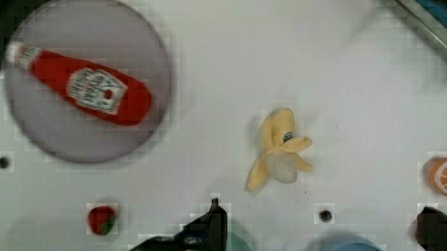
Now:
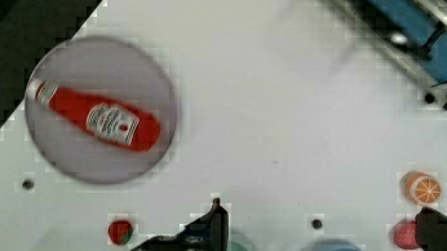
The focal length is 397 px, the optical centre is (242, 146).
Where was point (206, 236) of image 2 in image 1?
on the gripper
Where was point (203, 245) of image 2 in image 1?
on the gripper
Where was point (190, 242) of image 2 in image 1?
on the gripper
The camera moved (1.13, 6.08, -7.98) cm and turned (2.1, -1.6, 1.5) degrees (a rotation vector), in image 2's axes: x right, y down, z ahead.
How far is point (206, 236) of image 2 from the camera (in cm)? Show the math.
In image 1: it moves with the camera, so can't triangulate
Depth by eye ≈ 12.7 cm
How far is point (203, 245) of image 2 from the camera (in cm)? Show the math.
In image 1: it moves with the camera, so can't triangulate
Depth by eye ≈ 12.1 cm
